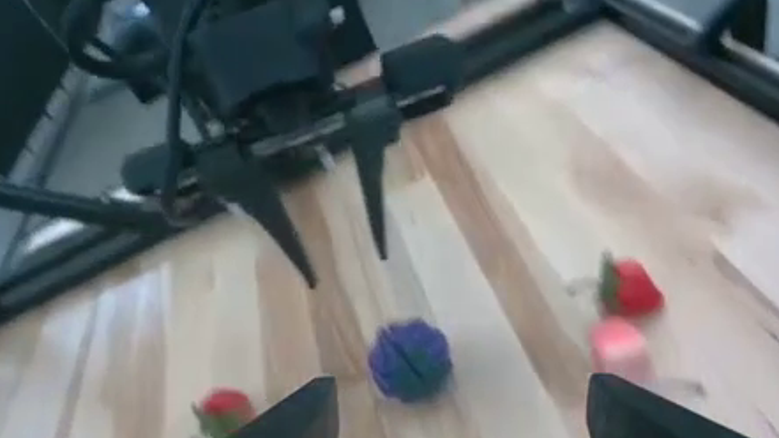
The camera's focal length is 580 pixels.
Does the small red green-leafed strawberry at (x=225, y=412) appear on the right-hand side relative to the gripper?
=> no
How much distance separates the camera from the small red green-leafed strawberry at (x=225, y=412)? I need it in centimetres. Leave out the unit.
=> 37.2
